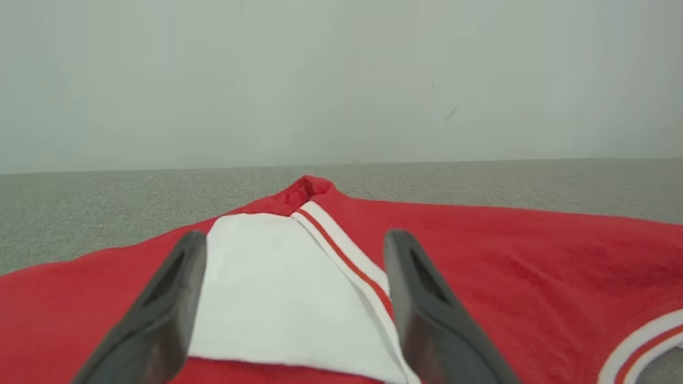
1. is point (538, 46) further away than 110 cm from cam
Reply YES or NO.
NO
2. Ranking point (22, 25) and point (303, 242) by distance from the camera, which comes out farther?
It's point (22, 25).
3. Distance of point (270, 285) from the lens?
Maybe 22.6 cm.
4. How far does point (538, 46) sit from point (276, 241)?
Around 48.4 cm, point to point.
